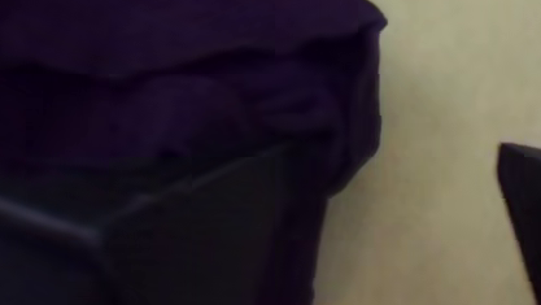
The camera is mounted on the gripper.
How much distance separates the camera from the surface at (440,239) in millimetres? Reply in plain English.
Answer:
The depth is 173 millimetres.
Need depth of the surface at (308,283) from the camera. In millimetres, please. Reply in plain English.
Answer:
Somewhere near 143 millimetres.
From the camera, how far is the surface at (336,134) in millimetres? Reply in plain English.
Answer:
Close to 140 millimetres.
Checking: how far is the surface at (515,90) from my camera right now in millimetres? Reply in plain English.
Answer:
Roughly 181 millimetres from the viewpoint.
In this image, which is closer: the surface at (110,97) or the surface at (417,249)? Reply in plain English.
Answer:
Should be the surface at (110,97).
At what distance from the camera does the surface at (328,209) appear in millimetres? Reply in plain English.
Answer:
I'd say 166 millimetres.
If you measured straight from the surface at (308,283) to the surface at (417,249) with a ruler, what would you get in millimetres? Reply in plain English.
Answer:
About 54 millimetres, straight-line.
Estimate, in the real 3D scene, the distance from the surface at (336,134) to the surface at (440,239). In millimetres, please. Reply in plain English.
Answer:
71 millimetres or so.
